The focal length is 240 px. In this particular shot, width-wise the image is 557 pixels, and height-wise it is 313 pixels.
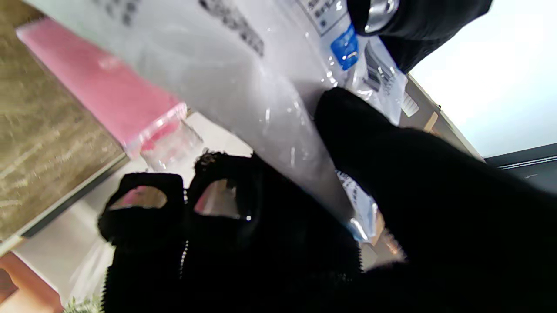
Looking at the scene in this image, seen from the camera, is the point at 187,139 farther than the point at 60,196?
No

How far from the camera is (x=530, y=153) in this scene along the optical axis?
227.6cm

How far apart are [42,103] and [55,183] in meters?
0.209

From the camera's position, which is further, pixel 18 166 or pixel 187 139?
pixel 18 166

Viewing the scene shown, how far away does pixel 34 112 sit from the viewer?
0.729 feet

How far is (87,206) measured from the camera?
51.7 cm

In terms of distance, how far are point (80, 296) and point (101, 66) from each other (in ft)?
1.732

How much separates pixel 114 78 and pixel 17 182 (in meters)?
0.245

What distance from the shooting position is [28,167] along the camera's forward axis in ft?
0.926

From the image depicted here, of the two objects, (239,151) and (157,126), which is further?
(239,151)

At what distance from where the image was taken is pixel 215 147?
66.5 cm

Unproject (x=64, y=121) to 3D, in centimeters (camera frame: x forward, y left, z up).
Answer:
(26.7, 23.4, 3.9)

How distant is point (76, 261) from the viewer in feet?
1.587

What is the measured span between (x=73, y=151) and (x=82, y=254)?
0.286m

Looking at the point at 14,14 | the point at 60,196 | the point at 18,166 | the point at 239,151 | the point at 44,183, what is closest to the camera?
the point at 14,14

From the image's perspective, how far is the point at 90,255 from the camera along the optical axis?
496mm

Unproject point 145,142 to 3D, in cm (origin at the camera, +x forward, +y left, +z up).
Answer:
(18.2, 9.6, 1.0)

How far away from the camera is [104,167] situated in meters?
0.472

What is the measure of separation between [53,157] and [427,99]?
4.025ft

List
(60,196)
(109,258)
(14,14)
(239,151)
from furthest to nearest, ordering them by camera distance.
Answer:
1. (239,151)
2. (109,258)
3. (60,196)
4. (14,14)

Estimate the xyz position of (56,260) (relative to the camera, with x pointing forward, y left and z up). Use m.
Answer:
(0.472, 0.431, -0.212)

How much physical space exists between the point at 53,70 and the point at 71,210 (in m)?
0.472

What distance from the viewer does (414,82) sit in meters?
1.021
